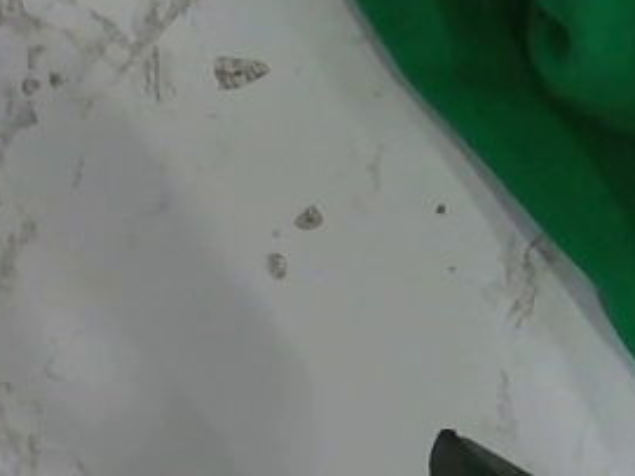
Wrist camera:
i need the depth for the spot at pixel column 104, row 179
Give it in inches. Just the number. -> 7.7
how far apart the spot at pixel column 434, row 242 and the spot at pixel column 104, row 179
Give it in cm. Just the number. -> 7.1
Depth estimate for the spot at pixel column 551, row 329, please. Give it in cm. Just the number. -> 20.5
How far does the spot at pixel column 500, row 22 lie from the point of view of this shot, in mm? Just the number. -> 185
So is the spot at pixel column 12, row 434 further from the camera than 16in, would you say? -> No
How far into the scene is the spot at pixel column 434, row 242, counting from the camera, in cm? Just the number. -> 20.1
